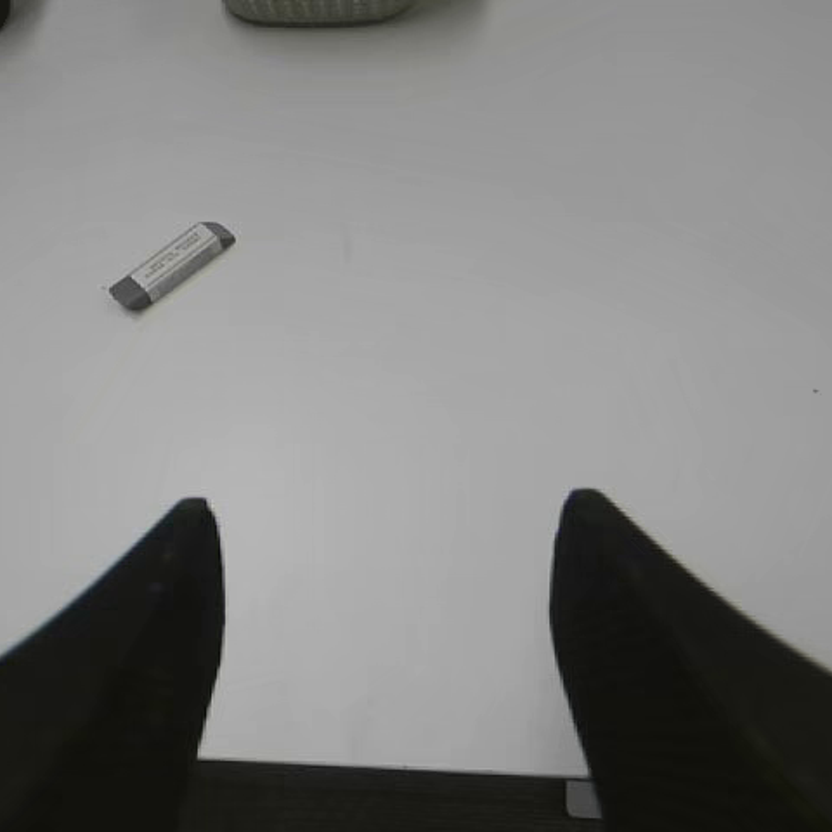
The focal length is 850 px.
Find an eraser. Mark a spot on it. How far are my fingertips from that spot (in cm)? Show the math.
Where the fingertips would meet: pixel (390, 562), depth ≈ 12.1 cm
Eraser: pixel (170, 267), depth ≈ 40.8 cm
Ahead = object depth - fingertip depth = 40.8 - 12.1 = 28.7 cm
Right of the fingertips ≈ -10.8 cm
Down from the fingertips ≈ -8.1 cm
Total distance = √(ahead² + right² + down²) = √(28.7² + (-10.8)² + (-8.1)²) = 31.7 cm
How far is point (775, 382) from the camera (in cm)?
37.4
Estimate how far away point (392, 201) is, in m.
0.43
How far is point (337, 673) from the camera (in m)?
0.33
